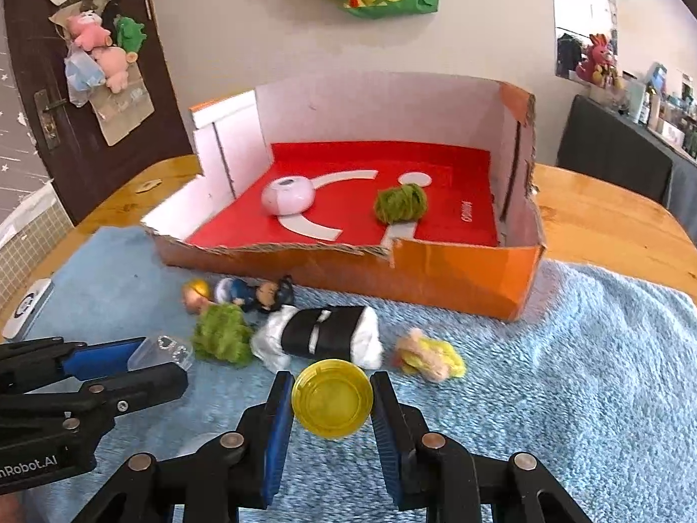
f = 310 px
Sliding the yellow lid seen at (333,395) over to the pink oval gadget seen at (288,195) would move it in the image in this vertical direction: up.
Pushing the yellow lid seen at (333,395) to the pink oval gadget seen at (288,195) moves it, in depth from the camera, farther
